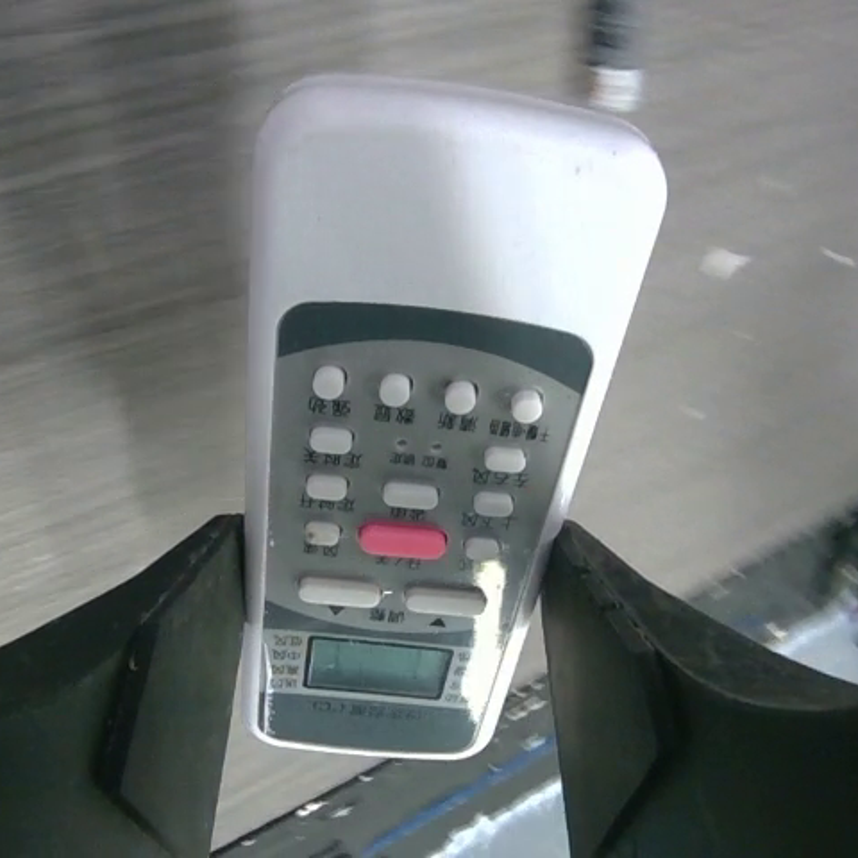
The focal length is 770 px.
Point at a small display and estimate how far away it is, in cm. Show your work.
Pixel: (353, 665)
Edges: (307, 661), (448, 675)
Span in the image = sqrt((448 - 307)**2 + (675 - 661)**2) = 142 px
Real span ~ 2.6 cm
Distance = focal length * real span / span in the image = 770 * 2.6 / 142 = 14.1 cm
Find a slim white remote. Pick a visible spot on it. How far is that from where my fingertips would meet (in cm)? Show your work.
Where the fingertips would meet: pixel (385, 526), depth ~ 14.9 cm
Slim white remote: pixel (462, 204), depth ~ 9.5 cm
Forward = object depth - fingertip depth = 9.5 - 14.9 = -5.4 cm
Right of the fingertips ~ 1.1 cm
Down from the fingertips ~ -4.6 cm
Straight-line distance = sqrt(forward**2 + right**2 + down**2) = sqrt((-5.4)**2 + 1.1**2 + (-4.6)**2) = 7.2 cm
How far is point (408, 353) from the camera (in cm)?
10.6
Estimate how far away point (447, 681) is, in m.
0.142
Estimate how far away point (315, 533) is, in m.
0.125
